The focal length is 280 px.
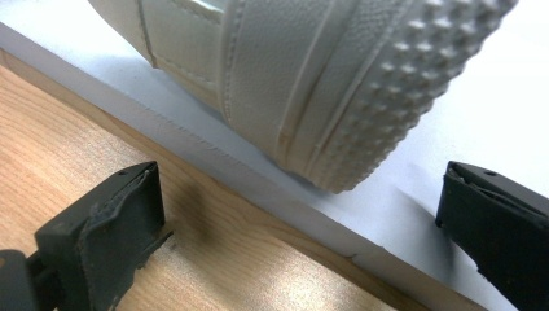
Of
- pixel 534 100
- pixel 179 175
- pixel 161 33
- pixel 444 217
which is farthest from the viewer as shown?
pixel 534 100

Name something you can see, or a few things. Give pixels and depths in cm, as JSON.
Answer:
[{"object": "white sneaker", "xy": [311, 71], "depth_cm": 4.7}, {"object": "worktop", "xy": [78, 130], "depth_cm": 11.2}]

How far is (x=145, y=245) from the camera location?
7.5 centimetres

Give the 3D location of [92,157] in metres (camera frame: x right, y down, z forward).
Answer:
(-0.069, 0.001, 0.106)

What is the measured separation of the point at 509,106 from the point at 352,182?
141mm

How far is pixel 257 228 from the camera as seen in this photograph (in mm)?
103

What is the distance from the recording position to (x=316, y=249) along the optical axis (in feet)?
0.337

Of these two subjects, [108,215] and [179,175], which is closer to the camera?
[108,215]

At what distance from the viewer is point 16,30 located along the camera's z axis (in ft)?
0.358

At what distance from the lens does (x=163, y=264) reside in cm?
9.1

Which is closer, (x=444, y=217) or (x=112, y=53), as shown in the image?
(x=444, y=217)

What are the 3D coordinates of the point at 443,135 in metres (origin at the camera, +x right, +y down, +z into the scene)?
(0.076, -0.009, 0.125)

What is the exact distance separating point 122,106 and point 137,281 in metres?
0.063

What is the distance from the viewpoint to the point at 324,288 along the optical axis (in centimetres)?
9.6

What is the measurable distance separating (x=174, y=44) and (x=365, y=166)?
0.161ft

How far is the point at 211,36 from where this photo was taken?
0.175 ft

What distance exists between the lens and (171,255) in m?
0.093

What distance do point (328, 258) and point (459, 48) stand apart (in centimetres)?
8.4
